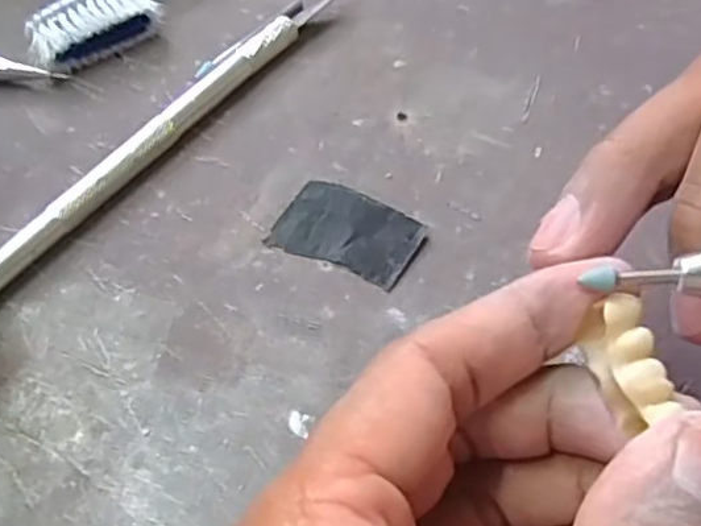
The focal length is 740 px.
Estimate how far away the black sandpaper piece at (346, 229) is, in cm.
18.7
